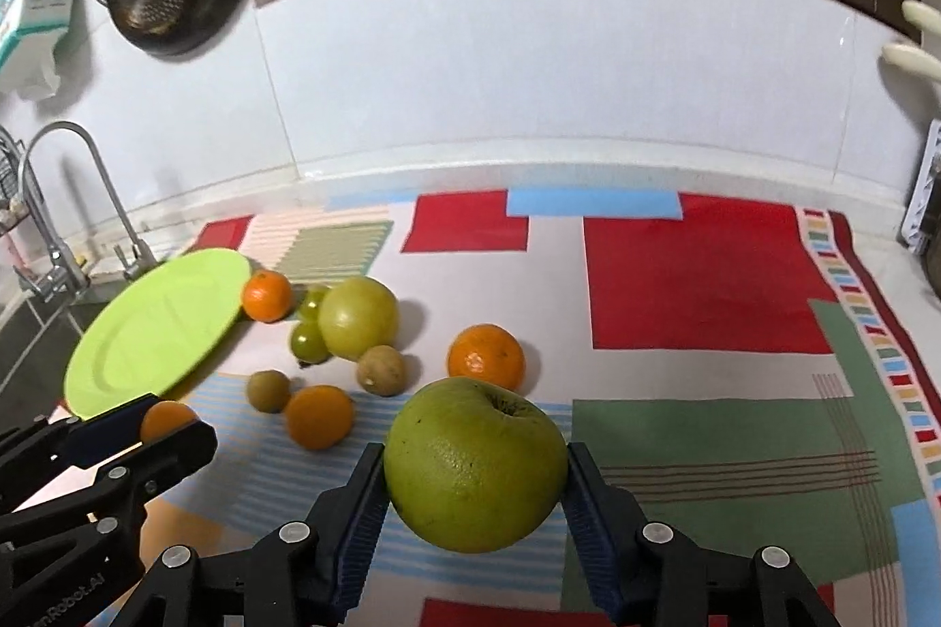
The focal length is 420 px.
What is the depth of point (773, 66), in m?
0.249
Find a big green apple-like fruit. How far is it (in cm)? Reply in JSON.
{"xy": [474, 461], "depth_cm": 8.8}
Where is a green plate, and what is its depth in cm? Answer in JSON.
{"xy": [171, 317], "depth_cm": 31.8}
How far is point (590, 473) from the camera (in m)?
0.094
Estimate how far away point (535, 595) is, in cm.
14.7
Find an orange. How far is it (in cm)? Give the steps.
Location: (489, 354)
Edge pixels: (451, 345), (525, 362)
Size in pixels = √((525 − 451)² + (362 − 345)²) = 76 px
Physical size ≈ 3.8 cm
Distance from the camera = focal length × physical size ÷ size in pixels = 420 × 3.8 ÷ 76 = 21.0 cm
